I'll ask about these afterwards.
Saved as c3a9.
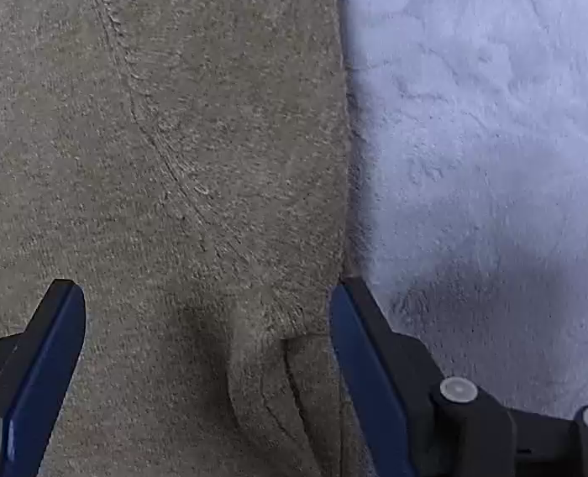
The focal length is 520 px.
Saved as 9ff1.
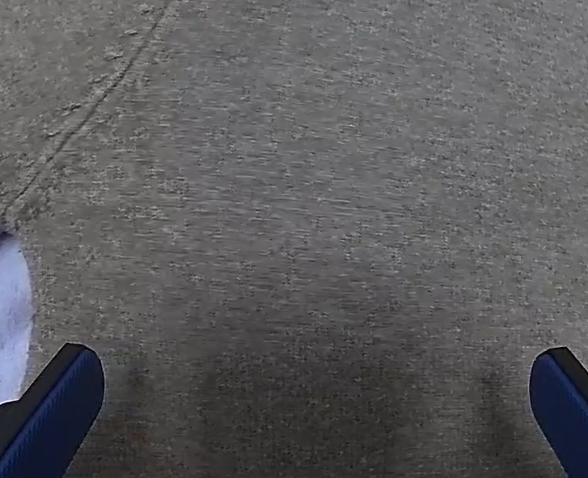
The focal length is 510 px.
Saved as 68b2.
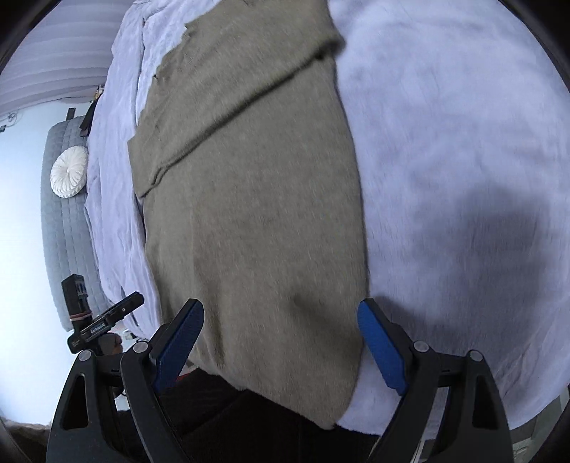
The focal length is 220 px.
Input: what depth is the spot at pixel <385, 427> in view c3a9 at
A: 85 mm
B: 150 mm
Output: A
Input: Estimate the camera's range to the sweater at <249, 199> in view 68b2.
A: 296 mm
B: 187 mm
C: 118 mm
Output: B
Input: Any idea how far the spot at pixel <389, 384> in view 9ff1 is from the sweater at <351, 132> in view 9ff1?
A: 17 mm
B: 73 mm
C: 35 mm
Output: B
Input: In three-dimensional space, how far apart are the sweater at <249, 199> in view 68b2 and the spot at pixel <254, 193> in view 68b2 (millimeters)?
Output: 8 mm.
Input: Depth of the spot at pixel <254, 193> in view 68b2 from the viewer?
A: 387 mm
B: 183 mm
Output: B
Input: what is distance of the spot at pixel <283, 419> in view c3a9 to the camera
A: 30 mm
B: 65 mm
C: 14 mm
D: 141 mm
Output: D
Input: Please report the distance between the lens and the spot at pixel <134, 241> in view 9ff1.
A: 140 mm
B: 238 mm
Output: A
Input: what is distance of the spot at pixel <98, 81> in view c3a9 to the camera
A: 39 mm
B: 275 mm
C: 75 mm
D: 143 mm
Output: D
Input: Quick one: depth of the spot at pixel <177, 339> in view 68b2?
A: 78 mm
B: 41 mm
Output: A
